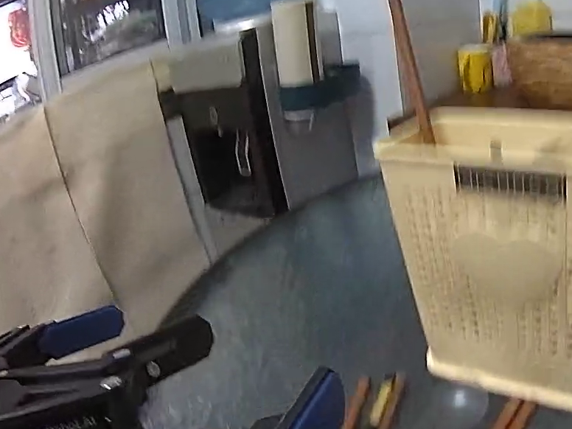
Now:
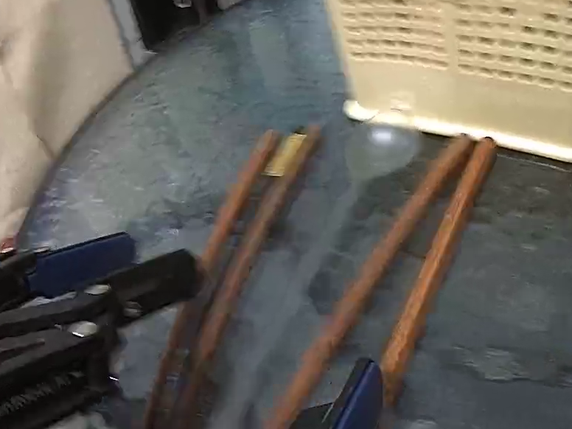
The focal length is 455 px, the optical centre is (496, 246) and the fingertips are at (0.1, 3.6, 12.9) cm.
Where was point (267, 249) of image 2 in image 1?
out of view
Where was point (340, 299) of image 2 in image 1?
out of view
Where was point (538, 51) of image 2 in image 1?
out of view
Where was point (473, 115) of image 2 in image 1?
[528, 378]
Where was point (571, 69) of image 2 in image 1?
out of view
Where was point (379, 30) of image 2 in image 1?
[453, 313]
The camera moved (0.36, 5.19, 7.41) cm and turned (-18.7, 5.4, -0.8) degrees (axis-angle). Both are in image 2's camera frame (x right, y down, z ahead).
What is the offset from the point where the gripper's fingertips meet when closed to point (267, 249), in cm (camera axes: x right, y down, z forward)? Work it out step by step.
Match in image 1: out of view, so can't triangulate
Depth ≈ 17.1 cm
Right of the camera ≈ -9.5 cm
Down from the camera ≈ 0.1 cm
Offset = (right, down, depth) − fingertips = (-9.5, 0.1, 17.1) − (0.1, 3.6, 12.9) = (-9.6, -3.5, 4.2) cm
Would the fingertips close on that exact spot? no
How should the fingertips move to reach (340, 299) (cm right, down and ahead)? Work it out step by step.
Match in image 1: out of view, so can't triangulate
Depth ≈ 15.6 cm
Right of the camera ≈ -5.6 cm
Down from the camera ≈ 1.9 cm
Offset = (right, down, depth) − fingertips = (-5.6, 1.9, 15.6) − (0.1, 3.6, 12.9) = (-5.7, -1.7, 2.7) cm
Would the fingertips close on that exact spot? no
